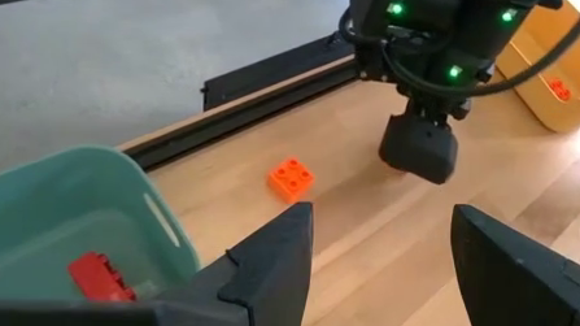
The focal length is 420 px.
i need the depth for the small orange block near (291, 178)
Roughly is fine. The depth is 0.41m.
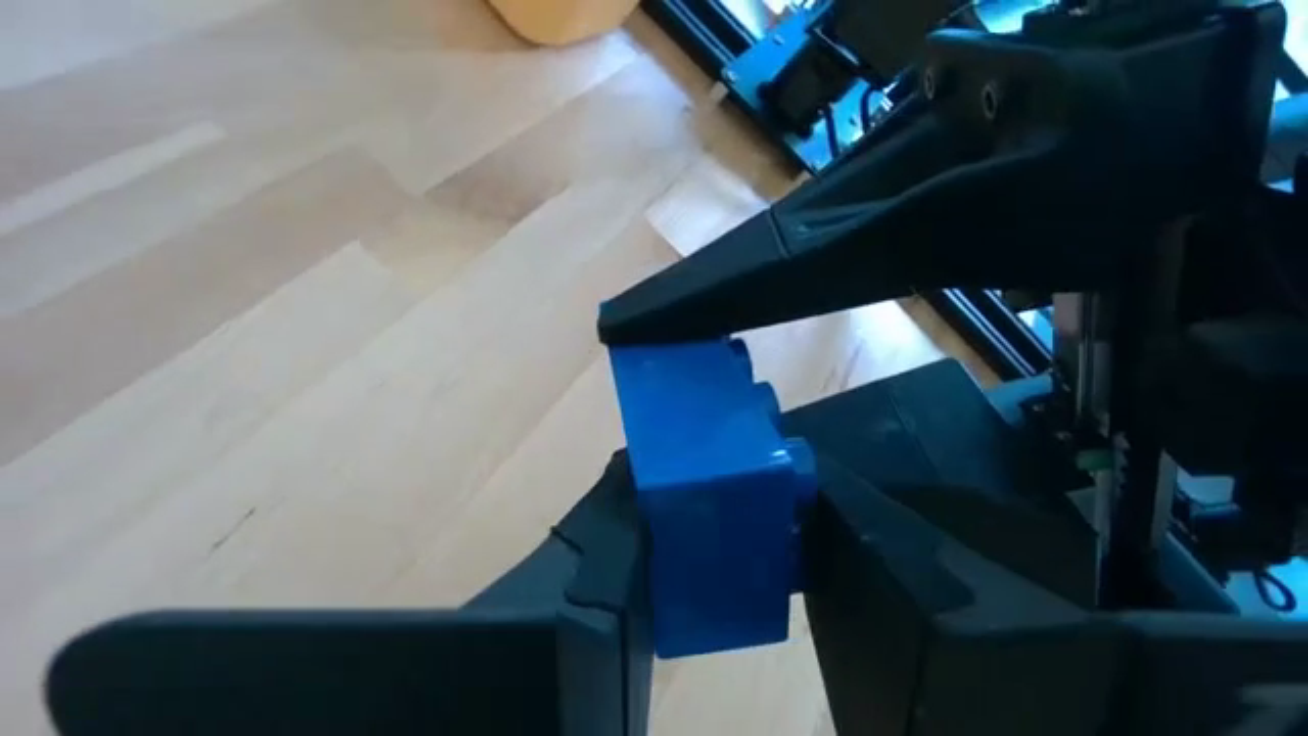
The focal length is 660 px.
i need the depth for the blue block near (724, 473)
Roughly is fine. The depth is 0.08m.
